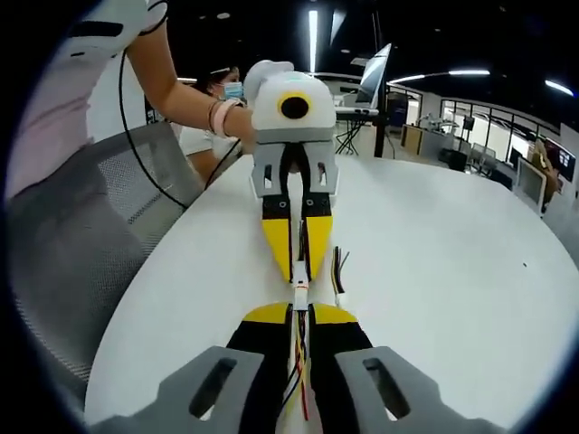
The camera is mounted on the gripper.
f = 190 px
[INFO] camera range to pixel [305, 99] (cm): 13
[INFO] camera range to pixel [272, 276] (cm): 18
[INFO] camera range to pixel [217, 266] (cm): 19
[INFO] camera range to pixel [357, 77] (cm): 439
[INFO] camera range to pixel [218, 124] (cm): 23
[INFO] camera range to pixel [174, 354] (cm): 10
